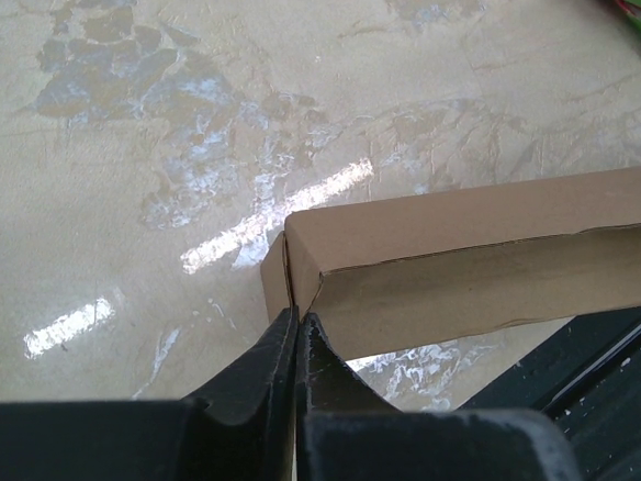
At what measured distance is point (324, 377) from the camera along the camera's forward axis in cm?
8.9

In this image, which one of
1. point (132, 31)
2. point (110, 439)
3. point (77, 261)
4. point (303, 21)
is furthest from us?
point (303, 21)

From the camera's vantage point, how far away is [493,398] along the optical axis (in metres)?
0.255

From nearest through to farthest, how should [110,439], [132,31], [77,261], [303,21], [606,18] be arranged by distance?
[110,439] < [77,261] < [132,31] < [303,21] < [606,18]

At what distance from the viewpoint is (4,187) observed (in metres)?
0.222

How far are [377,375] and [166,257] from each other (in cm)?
13.5

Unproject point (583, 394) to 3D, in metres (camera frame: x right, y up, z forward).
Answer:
(0.167, -0.098, 0.265)

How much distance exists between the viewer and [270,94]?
261 mm

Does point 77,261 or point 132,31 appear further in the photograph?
point 132,31

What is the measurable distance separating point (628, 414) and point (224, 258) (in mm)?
271

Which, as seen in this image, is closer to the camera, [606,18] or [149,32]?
[149,32]

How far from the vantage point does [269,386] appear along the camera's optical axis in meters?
0.084

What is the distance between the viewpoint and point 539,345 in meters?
0.269

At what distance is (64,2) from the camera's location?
24.6 cm

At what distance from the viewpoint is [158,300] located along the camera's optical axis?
22.7 cm

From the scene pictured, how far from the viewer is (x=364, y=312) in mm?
165

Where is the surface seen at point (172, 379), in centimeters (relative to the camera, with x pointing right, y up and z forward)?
(-7.7, -7.2, 22.1)

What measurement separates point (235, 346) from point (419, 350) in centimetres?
10.7

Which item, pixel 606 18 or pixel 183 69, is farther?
pixel 606 18

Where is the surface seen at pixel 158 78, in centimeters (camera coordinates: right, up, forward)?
(-9.4, 9.4, 24.9)

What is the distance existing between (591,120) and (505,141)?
2.98 inches

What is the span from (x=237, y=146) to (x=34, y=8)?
5.34 inches

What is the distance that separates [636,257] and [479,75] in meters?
0.168
